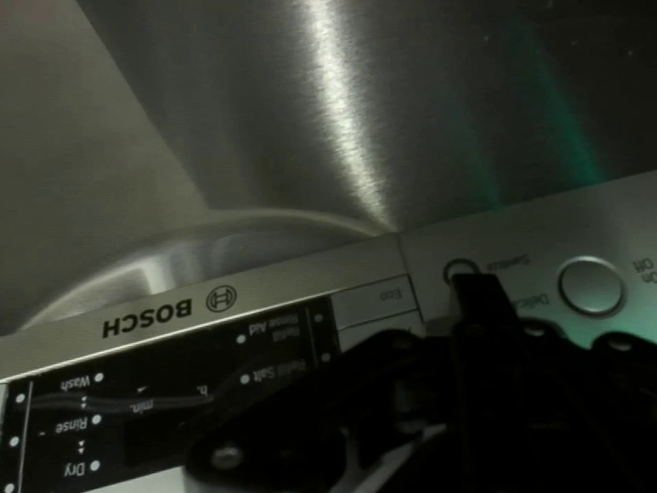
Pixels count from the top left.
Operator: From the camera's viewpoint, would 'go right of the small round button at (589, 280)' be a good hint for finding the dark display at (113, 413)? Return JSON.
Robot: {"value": "no"}
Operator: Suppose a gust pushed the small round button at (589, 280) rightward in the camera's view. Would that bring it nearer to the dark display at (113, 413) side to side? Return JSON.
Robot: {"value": "no"}
